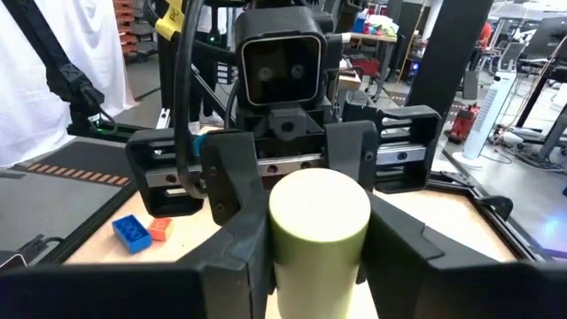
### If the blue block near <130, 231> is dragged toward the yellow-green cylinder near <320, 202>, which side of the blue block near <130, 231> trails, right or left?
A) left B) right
A) left

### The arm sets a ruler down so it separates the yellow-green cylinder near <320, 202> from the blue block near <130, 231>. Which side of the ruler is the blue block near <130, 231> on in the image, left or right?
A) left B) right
A) left

